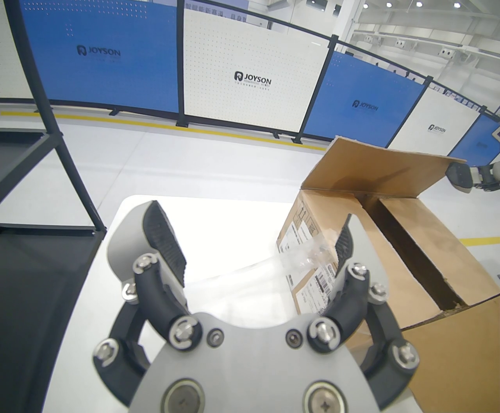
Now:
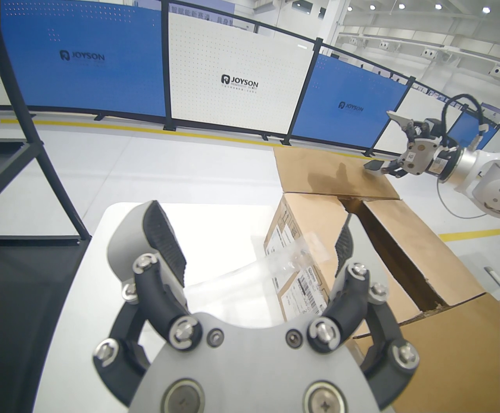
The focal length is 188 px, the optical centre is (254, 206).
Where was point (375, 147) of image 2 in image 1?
[389, 146]
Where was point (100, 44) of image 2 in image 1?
[117, 40]
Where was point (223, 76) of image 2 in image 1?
[236, 72]
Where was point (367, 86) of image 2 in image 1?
[382, 85]
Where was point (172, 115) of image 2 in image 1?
[185, 112]
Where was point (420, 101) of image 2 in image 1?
[437, 102]
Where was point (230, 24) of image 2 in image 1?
[243, 21]
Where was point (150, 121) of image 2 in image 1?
[163, 117]
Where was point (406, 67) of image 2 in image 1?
[422, 66]
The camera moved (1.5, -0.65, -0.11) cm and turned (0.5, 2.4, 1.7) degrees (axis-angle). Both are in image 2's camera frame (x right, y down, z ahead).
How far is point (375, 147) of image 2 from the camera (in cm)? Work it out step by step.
Same point in image 1: (389, 146)
Lens distortion: small
Without the rotation = (389, 146) rotated by (-0.5, -2.4, -1.7) degrees = (375, 146)
Shift in y = 146 - 147 = -1 px, too small to triangulate
Depth by eye ≈ 295.3 cm
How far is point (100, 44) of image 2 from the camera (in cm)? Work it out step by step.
Same point in image 1: (117, 40)
Lens distortion: too large to triangulate
Depth by eye ≈ 149.6 cm
